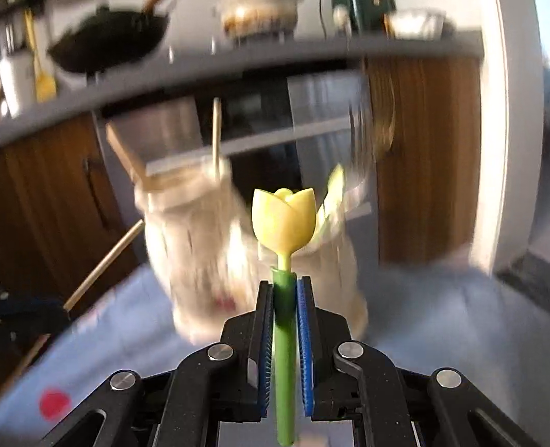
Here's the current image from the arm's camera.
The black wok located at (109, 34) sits 0.57 meters from the camera.
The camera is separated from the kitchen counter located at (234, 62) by 0.53 meters.
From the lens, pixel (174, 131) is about 0.57 meters away.
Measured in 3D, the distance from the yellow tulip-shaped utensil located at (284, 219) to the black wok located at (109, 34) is 0.73 meters.
